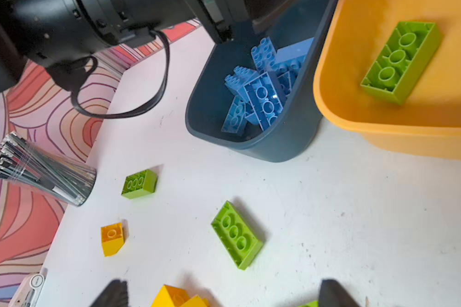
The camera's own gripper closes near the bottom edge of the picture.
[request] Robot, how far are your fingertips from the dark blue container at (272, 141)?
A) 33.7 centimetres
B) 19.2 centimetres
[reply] B) 19.2 centimetres
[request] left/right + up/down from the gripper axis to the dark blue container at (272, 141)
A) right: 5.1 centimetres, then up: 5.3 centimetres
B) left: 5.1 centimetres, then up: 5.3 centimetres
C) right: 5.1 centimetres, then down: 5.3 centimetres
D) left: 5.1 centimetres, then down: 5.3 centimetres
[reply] C) right: 5.1 centimetres, then down: 5.3 centimetres
